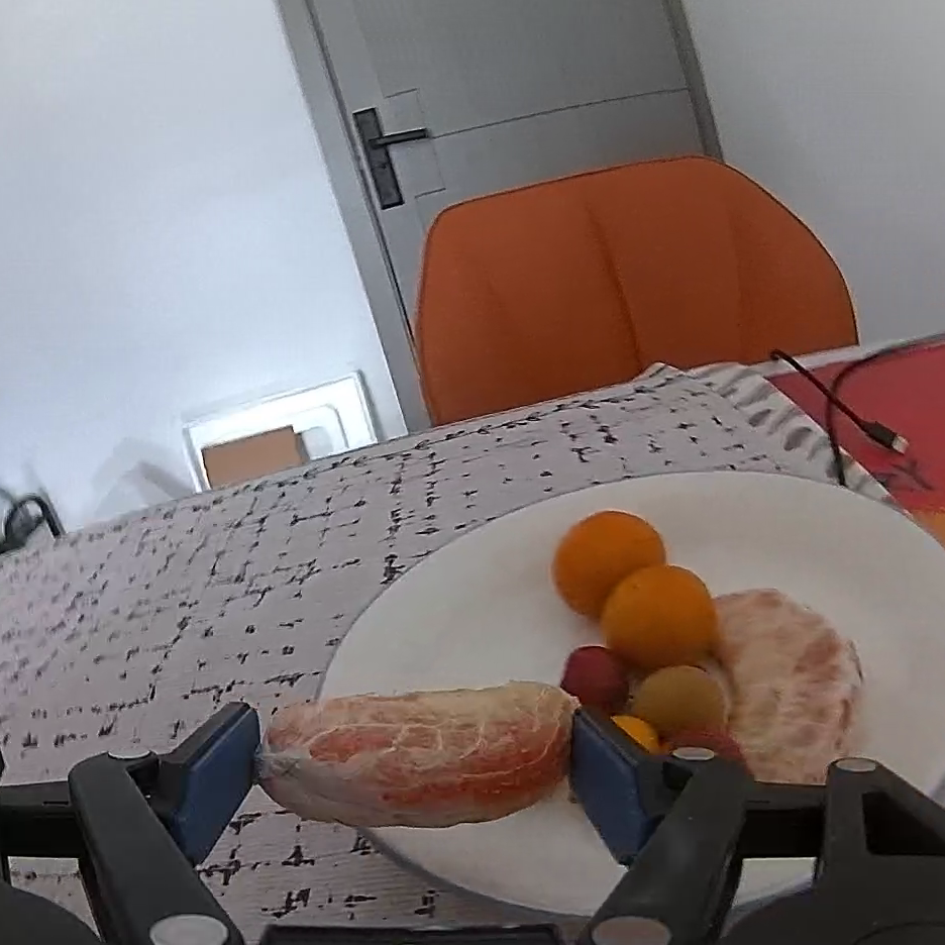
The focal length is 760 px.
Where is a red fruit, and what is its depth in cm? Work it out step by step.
Pixel: (595, 674)
Edges: (566, 665), (628, 689)
Span in the image = sqrt((628 - 566)^2 + (689 - 665)^2) = 66 px
Actual span: about 2.0 cm
Distance = focal length * actual span / span in the image = 760 * 2.0 / 66 = 23.0 cm
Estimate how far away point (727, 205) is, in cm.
71.3
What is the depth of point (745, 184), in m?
0.70
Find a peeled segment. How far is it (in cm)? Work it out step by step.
Pixel: (427, 756)
Edges: (258, 773), (569, 746)
Span in the image = sqrt((569 - 258)^2 + (773 - 746)^2) = 312 px
Actual span: about 5.2 cm
Distance = focal length * actual span / span in the image = 760 * 5.2 / 312 = 12.7 cm
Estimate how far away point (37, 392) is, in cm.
176.3
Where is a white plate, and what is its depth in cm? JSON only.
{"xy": [478, 616], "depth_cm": 27.6}
